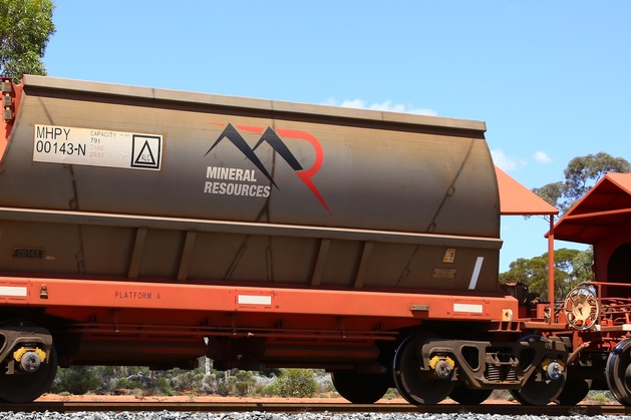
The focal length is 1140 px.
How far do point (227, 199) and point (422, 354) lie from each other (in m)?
3.46

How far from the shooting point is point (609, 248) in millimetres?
19836

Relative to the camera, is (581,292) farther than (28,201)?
Yes

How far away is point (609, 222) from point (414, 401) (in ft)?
19.7

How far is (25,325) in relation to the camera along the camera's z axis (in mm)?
13033

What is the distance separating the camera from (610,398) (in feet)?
92.8

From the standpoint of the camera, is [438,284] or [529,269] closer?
[438,284]

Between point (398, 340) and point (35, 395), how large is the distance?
5.26 m

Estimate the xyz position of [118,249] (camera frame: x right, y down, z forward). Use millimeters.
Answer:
(-2386, 470, 13752)

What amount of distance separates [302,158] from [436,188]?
2.08m

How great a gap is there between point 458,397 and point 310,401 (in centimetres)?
283

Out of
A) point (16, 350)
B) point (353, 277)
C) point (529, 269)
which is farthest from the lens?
point (529, 269)

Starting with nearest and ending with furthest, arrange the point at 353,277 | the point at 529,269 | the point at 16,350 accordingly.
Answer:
the point at 16,350 < the point at 353,277 < the point at 529,269

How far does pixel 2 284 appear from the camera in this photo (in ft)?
42.0

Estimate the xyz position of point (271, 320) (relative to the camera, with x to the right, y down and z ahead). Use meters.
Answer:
(-0.57, 1.43, 14.78)

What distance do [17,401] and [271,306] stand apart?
337cm

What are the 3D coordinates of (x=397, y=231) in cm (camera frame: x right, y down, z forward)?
(109, 29, 1545)

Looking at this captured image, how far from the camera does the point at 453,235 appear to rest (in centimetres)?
1589

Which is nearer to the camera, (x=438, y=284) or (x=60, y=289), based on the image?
(x=60, y=289)

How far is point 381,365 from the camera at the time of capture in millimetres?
15973

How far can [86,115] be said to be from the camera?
1343 centimetres

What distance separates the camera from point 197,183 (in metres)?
14.1

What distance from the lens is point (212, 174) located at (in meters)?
14.1
